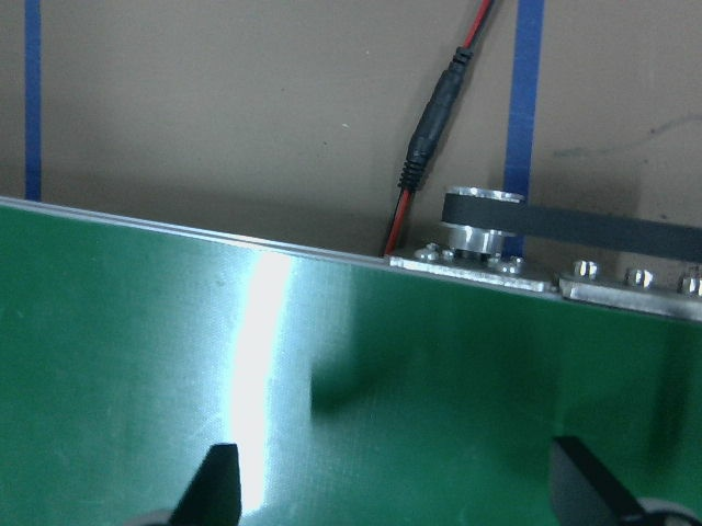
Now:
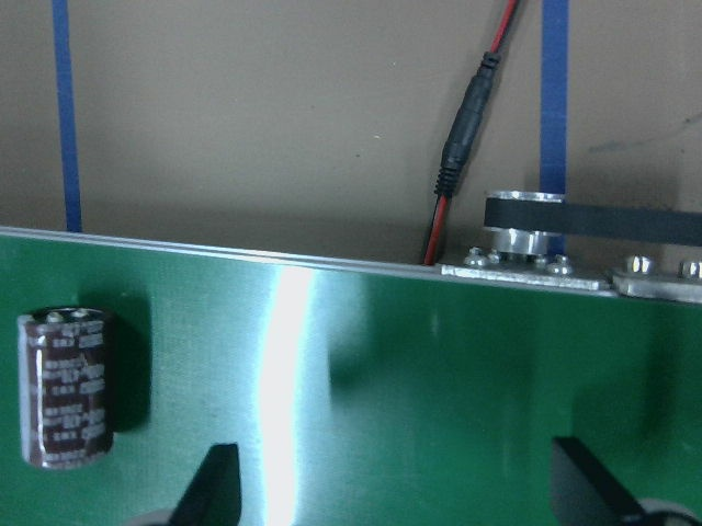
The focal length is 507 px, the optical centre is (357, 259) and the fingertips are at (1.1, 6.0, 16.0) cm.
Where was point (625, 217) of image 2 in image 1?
[582, 222]
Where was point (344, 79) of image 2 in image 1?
[316, 64]
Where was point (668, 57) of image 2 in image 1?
[638, 66]
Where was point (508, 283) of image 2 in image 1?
[454, 278]
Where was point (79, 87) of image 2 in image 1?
[48, 51]
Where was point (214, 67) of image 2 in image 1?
[185, 41]
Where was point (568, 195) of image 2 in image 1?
[530, 197]
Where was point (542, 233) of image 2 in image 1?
[497, 233]
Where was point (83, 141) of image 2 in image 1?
[48, 108]
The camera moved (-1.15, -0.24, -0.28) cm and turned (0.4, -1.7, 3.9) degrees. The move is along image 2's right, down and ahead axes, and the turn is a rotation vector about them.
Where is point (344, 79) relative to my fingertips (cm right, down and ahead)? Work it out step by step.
Same point in image 1: (316, 64)
Lens distortion: small
With the camera's turn undone = (316, 64) rotated by (-0.4, 1.7, -3.9) degrees = (318, 71)
Disparity in x = 318 − 344 = -26 px
Pixels from centre = 318 − 357 = -39 px
Depth = (focal length × move right − pixels from centre × move ahead) / disparity = (507 × (-1.15) − (-39) × (-0.28)) / (-26) = (-583.05 − 10.92) / (-26) = -593.97 / (-26) = 22.8 cm
Right of the camera = (x − centre x) × depth / focal length = (344 − 357) × 22.8 / 507 = -0.6 cm
Down from the camera = (y − centre y) × depth / focal length = (79 − 259) × 22.8 / 507 = -8.1 cm
From the fingertips = (right, down, depth) − fingertips = (-0.6, -8.1, 22.8) − (1.1, 6.0, 16.0) = (-1.7, -14.1, 6.8) cm
Would the fingertips close on that exact spot? no
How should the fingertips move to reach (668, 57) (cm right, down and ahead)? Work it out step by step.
Same point in image 1: (638, 66)
Lens distortion: small
With the camera's turn undone = (638, 66) rotated by (-0.4, 1.7, -3.9) degrees = (643, 47)
Disparity in x = 643 − 668 = -25 px
Pixels from centre = 643 − 357 = 286 px
Depth = (focal length × move right − pixels from centre × move ahead) / disparity = (507 × (-1.15) − 286 × (-0.28)) / (-25) = (-583.05 − (-80.08)) / (-25) = -502.97 / (-25) = 20.1 cm
Right of the camera = (x − centre x) × depth / focal length = (668 − 357) × 20.1 / 507 = 12.3 cm
Down from the camera = (y − centre y) × depth / focal length = (57 − 259) × 20.1 / 507 = -8.0 cm
From the fingertips = (right, down, depth) − fingertips = (12.3, -8.0, 20.1) − (1.1, 6.0, 16.0) = (11.2, -14.0, 4.1) cm
Would the fingertips close on that exact spot? no
